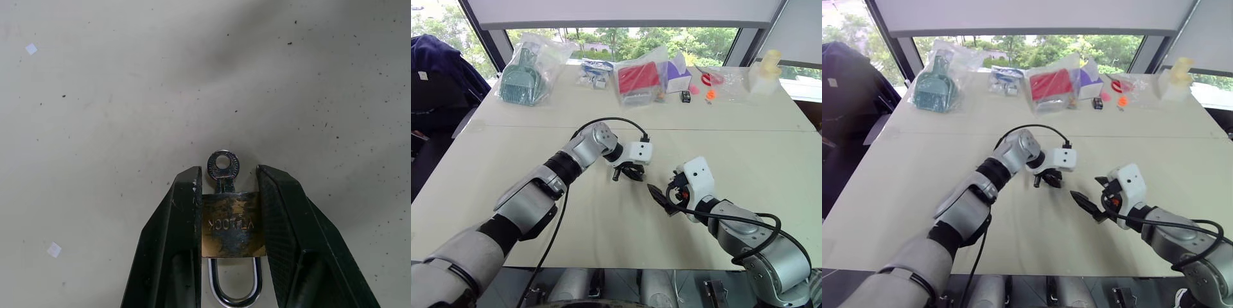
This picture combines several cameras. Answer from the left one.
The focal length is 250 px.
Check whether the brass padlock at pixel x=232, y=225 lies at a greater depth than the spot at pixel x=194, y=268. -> yes
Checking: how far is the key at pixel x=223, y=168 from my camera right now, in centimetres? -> about 9.4 cm
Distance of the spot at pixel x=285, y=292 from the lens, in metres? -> about 0.068 m
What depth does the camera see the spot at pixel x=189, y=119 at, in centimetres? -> about 10.6 cm
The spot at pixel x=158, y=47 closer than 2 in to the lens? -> no
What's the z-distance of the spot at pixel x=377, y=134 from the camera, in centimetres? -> about 9.9 cm
